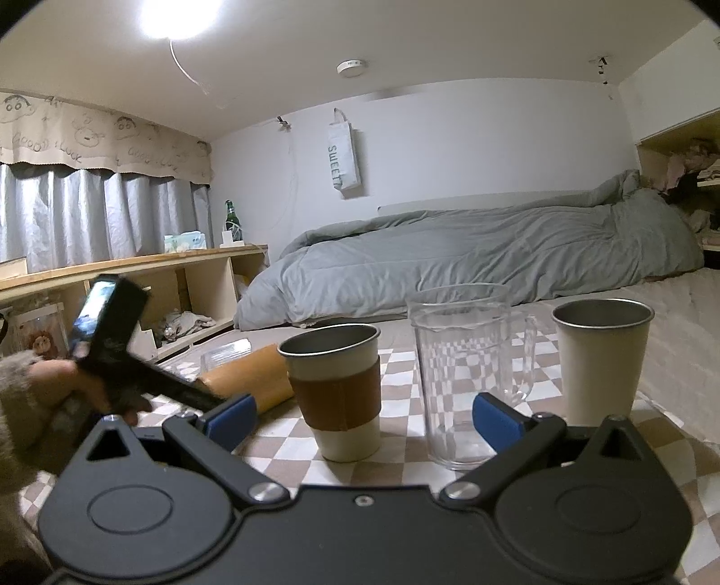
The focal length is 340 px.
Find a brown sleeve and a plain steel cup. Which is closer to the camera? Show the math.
Brown sleeve: at (338, 392), depth ≈ 23.8 cm
Plain steel cup: at (603, 360), depth ≈ 17.6 cm
Depths: 17.6 < 23.8
Closer to the camera: plain steel cup
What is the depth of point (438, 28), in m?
0.848
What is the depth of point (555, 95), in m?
1.170
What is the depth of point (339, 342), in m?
0.300
